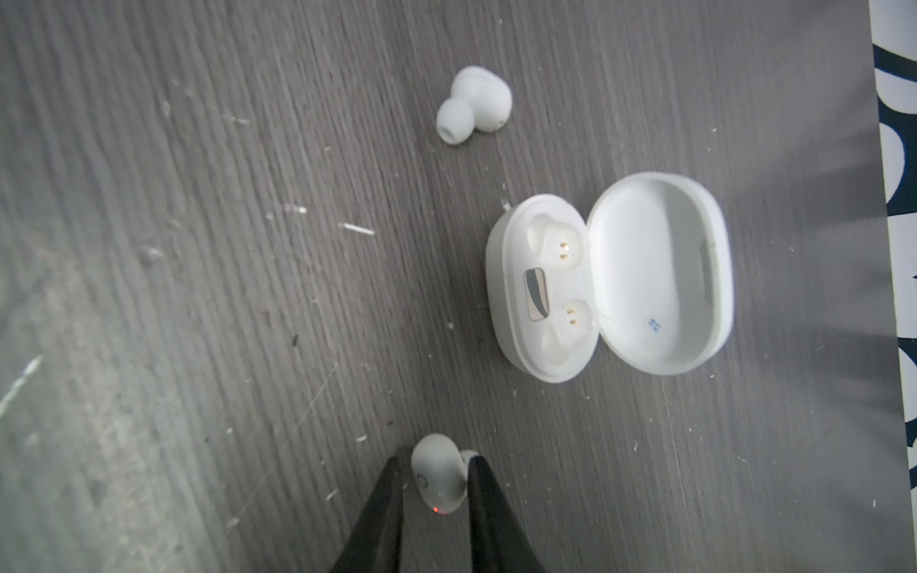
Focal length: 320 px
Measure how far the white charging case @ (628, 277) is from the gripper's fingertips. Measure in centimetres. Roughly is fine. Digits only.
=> 9
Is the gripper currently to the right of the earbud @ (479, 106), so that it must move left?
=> No.
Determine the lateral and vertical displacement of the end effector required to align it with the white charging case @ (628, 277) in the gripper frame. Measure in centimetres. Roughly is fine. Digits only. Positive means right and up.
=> [7, 4]
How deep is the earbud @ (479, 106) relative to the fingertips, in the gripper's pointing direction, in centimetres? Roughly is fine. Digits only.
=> 6
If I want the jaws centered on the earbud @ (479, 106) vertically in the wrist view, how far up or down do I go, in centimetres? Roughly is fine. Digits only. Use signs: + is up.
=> 9
